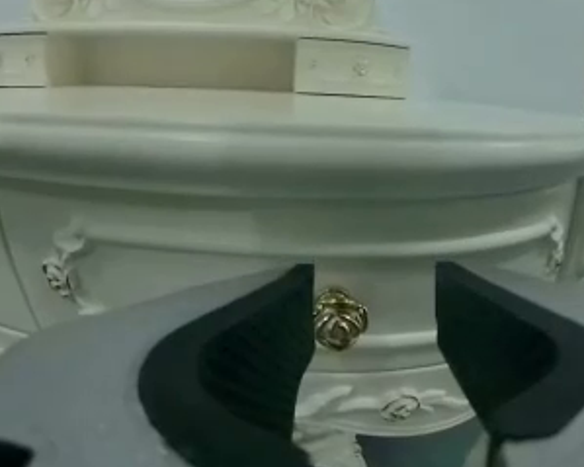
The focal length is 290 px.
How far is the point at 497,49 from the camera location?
1.506 feet

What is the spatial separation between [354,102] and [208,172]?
26.8 cm

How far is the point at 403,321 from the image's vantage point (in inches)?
6.92

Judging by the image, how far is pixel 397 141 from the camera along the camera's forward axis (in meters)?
0.117

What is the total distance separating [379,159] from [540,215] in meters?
0.125

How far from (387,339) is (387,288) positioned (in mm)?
38

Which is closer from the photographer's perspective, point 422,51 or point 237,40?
point 237,40

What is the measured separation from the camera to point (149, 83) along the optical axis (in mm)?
440

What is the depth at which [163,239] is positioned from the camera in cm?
16.3

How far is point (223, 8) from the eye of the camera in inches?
16.15

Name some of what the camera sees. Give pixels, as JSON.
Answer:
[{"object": "gold knob", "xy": [338, 319]}]

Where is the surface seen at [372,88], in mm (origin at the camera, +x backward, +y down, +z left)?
(-375, -203, -109)

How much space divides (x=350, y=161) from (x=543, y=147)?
0.367ft

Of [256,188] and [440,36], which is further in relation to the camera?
[440,36]

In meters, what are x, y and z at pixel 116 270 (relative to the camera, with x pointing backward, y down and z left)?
(-0.177, 0.026, 0.102)

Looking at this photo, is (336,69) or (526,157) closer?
(526,157)

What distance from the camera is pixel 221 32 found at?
35.1 centimetres

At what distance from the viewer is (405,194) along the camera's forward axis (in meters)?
0.132
